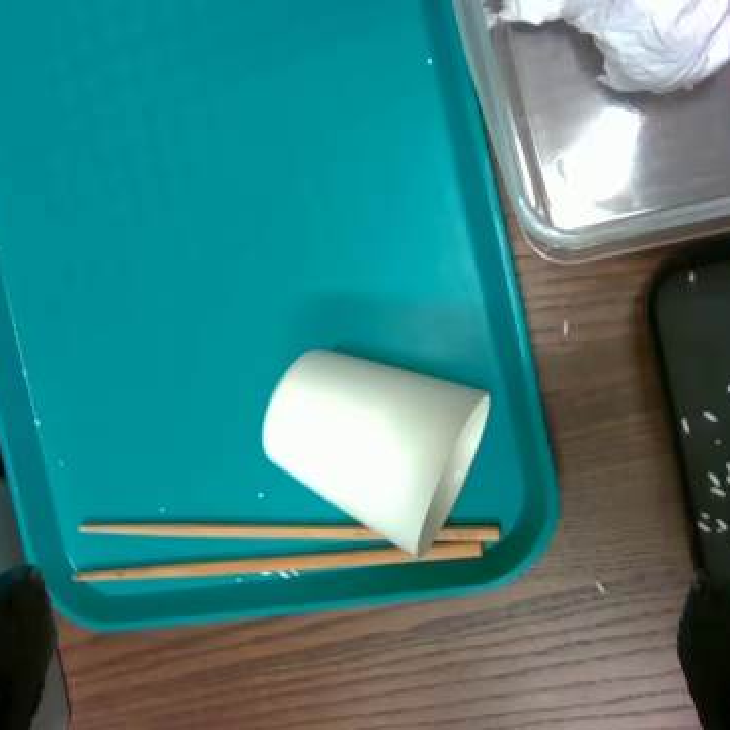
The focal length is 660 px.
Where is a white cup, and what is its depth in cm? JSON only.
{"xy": [372, 432], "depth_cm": 27.1}
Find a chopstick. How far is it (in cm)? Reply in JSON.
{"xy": [309, 558], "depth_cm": 34.5}
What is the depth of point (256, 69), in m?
0.335
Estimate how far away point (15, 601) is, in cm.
8.6
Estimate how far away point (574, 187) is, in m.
0.296
